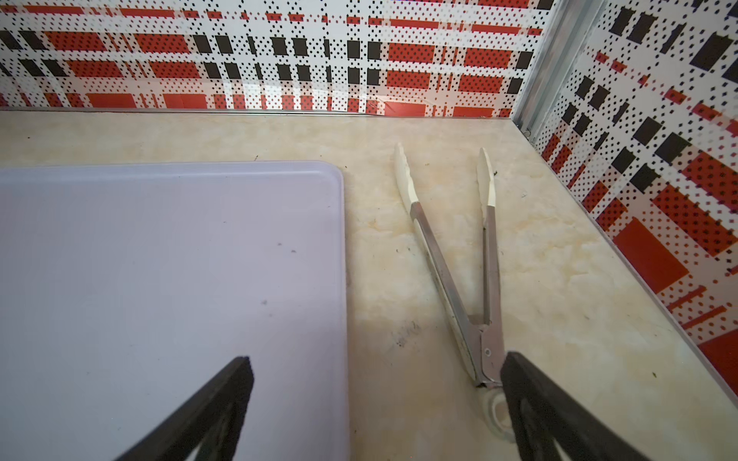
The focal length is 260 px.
How far does the point at (362, 60) sit from the point at (393, 326)? (Unit: meters)
0.367 metres
distance camera the point at (559, 407)
(Unit: meters)
0.069 metres
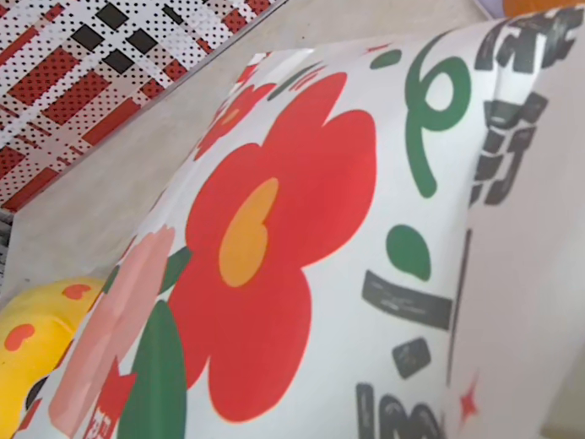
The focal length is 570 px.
How far does the point at (245, 24) sit from the point at (175, 19)? (Unit: meters)
0.066 metres
distance camera the point at (138, 339)
(Unit: meters)
0.186 metres
